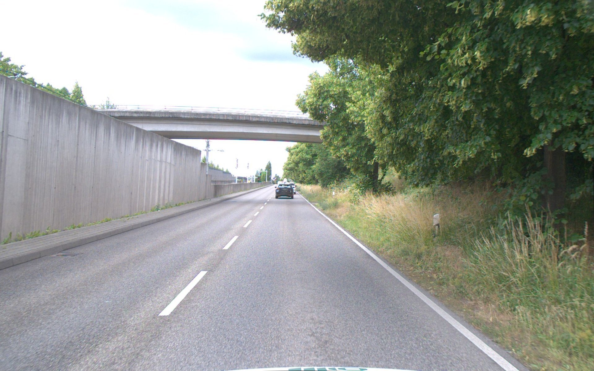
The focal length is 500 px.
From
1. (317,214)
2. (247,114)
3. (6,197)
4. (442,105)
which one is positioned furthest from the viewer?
(247,114)

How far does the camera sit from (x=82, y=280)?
791 cm

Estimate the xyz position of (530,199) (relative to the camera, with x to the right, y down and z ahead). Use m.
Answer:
(3.74, 0.27, 8.18)

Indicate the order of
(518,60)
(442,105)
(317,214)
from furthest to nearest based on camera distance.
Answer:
1. (317,214)
2. (442,105)
3. (518,60)

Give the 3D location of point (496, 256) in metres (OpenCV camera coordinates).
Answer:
(2.78, 1.01, 7.15)

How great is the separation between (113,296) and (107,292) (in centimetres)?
35

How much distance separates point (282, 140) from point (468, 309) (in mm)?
36225

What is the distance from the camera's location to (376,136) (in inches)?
475

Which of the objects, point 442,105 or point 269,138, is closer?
point 442,105

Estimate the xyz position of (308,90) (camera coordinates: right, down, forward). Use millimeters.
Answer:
(299, -4042, 22994)

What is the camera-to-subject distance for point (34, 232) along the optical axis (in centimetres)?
1169

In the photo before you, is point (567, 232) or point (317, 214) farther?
point (317, 214)

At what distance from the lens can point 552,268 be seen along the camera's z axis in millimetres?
5947

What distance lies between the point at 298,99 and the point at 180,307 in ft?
57.0

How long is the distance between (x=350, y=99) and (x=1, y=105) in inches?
627

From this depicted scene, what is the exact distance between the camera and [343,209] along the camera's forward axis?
1045 inches

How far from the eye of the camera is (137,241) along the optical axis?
13129 millimetres

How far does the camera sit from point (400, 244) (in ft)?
39.9

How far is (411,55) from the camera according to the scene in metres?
9.53

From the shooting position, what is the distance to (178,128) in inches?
1482

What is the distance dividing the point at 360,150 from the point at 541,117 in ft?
53.4

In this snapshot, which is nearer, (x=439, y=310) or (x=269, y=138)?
(x=439, y=310)

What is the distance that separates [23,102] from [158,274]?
17.9 ft
